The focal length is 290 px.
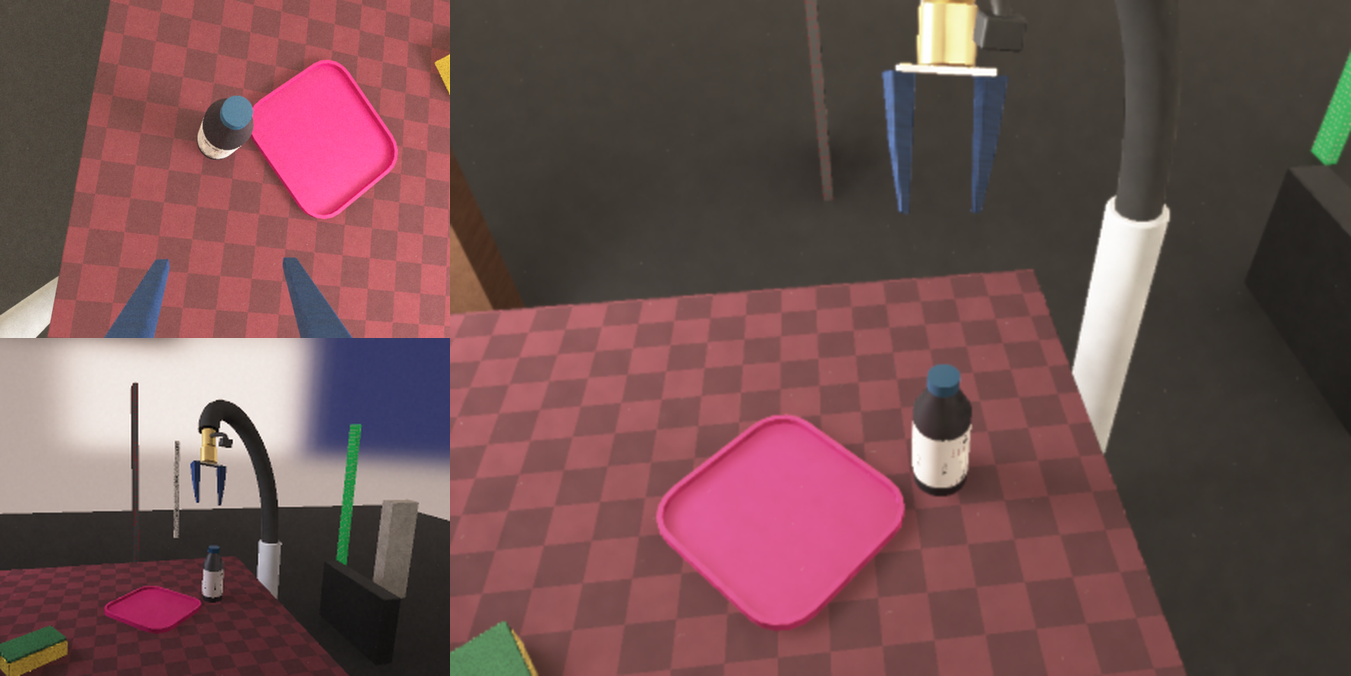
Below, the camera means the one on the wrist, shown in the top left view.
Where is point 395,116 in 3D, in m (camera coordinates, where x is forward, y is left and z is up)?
(0.474, -0.278, 0.084)

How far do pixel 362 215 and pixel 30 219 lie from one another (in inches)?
42.30

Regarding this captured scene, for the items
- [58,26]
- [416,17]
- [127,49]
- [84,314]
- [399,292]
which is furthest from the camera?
[58,26]

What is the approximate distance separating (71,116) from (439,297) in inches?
46.20

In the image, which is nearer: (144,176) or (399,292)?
(144,176)

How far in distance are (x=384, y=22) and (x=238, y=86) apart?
281 mm

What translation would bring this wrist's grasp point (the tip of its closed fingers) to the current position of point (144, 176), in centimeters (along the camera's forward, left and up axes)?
(23.3, 11.1, 4.3)

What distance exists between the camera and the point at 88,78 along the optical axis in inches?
43.50

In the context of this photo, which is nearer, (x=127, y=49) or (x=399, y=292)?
(x=127, y=49)

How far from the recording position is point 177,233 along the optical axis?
0.398 meters

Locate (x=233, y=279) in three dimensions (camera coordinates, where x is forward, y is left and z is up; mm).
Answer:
(405, -12, -154)

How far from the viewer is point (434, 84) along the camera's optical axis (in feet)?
1.616

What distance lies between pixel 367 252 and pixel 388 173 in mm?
129

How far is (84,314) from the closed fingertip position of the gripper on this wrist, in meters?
0.303

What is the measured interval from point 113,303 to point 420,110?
55.3cm

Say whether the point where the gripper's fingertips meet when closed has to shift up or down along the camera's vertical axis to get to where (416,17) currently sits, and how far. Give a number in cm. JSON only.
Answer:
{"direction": "up", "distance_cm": 31.4}

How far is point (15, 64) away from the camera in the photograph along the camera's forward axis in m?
1.066

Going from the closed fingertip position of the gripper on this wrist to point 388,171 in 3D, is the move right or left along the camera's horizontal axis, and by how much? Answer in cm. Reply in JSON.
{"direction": "right", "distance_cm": 25.4}

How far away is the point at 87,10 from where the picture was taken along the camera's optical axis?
1.128 meters

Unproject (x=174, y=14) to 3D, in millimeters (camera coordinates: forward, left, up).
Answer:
(427, 74, 227)

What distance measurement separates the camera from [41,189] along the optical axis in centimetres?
104.1

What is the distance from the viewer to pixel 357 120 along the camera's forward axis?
0.458 meters

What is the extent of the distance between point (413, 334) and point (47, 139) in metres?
1.177

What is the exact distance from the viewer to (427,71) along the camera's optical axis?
0.493 metres

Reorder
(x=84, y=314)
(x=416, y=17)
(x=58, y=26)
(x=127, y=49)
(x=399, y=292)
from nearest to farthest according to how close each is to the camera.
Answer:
(x=84, y=314) < (x=127, y=49) < (x=399, y=292) < (x=416, y=17) < (x=58, y=26)

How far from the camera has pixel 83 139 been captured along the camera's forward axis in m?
1.080
